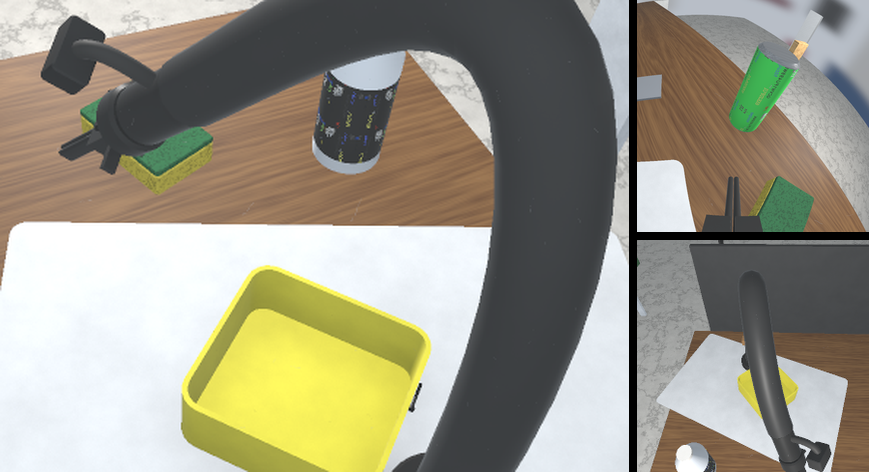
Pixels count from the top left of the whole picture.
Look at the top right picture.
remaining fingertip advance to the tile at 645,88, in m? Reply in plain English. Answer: Looking down the gripper's axis, the fingertips are behind the tile at 645,88 by 0.082m.
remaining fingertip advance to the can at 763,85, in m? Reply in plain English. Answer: Looking down the gripper's axis, the fingertips are behind the can at 763,85 by 0.015m.
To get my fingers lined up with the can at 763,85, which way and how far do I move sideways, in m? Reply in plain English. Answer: The lateral shift required before the jaws line up with the can at 763,85 is 0.032m to the right.
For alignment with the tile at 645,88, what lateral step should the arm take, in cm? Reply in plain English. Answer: For the fingers to line up with the tile at 645,88, the hand should shift 16.1cm to the left.
